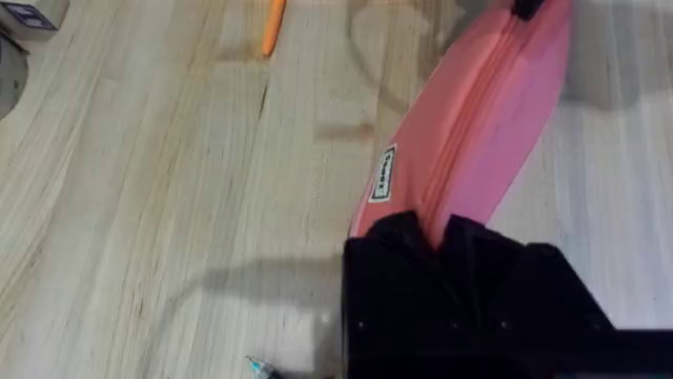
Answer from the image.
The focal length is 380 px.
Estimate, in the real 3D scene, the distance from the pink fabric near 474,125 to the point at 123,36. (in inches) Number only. 11.9
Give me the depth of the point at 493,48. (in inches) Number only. 6.7
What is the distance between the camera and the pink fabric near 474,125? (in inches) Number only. 6.5
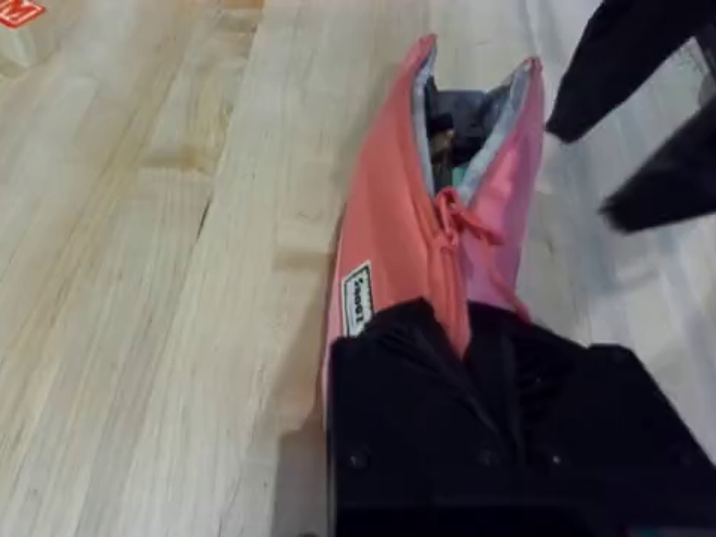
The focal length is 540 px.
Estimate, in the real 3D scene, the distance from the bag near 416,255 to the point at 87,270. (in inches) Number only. 7.1
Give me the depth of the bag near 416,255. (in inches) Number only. 8.3
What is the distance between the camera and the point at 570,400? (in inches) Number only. 4.8
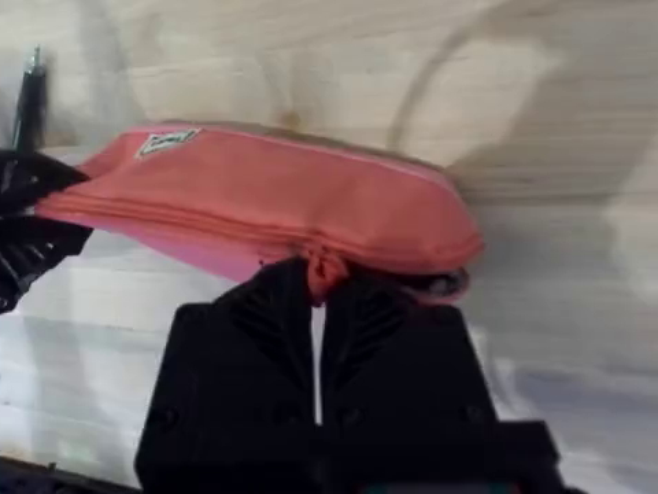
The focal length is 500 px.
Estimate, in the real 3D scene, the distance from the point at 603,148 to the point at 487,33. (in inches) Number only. 3.1
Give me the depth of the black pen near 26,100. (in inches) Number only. 13.3
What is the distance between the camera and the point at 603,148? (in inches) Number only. 9.6
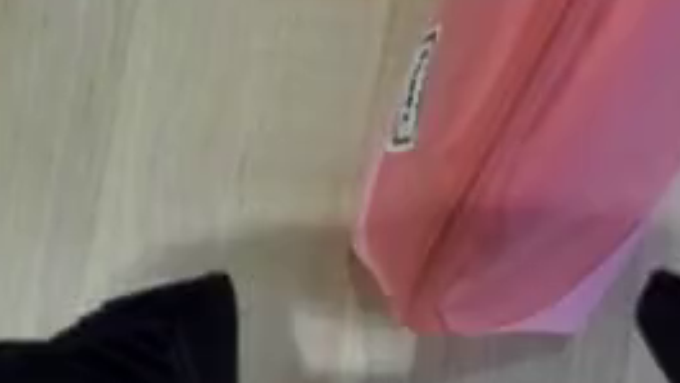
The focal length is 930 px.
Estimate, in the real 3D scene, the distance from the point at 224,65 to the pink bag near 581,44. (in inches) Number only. 5.4
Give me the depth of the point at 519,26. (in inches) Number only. 9.4
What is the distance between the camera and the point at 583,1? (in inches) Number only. 9.3
